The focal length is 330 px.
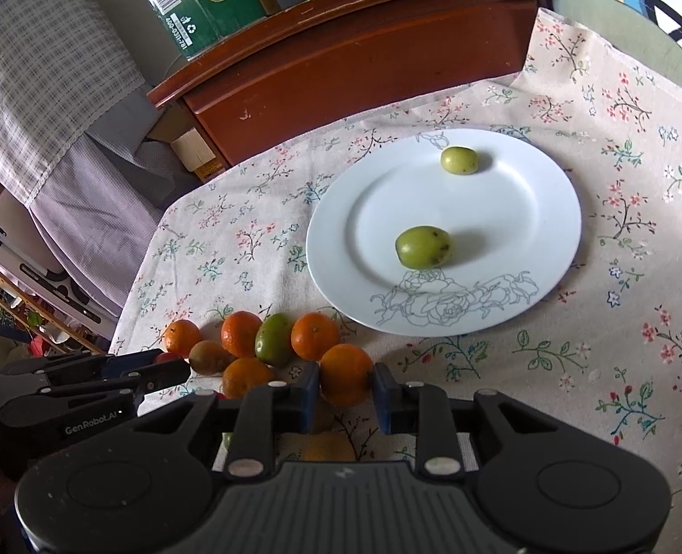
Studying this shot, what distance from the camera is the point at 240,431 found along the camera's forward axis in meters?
0.068

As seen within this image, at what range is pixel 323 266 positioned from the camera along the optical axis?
0.237 metres

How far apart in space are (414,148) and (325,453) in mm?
255

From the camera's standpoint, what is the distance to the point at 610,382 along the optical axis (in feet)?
0.408

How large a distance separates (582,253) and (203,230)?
0.380 meters

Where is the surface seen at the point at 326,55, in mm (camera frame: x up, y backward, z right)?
(238, -303, -16)

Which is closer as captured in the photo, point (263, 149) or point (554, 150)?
point (554, 150)

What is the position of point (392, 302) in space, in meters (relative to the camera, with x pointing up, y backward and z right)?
(-0.015, -0.199, 0.031)

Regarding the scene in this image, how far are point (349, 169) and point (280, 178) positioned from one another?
0.349 ft

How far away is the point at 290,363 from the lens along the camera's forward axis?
211mm

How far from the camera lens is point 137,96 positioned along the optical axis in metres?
0.506

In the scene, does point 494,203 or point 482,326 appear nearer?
point 482,326

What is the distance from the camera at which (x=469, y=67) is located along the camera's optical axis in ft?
0.989

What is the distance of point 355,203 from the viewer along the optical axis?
273mm

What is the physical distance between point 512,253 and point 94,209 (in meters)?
0.654

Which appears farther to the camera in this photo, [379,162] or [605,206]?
[379,162]

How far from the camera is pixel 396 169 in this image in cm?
28.1

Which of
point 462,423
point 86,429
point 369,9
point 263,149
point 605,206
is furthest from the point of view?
point 263,149

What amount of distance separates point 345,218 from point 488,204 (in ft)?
0.365

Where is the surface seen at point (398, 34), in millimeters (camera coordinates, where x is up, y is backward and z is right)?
(255, -279, 59)

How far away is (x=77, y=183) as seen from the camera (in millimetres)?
449

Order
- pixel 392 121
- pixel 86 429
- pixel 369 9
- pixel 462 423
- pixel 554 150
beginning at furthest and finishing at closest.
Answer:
pixel 392 121
pixel 369 9
pixel 554 150
pixel 86 429
pixel 462 423

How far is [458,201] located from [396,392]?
0.177 m
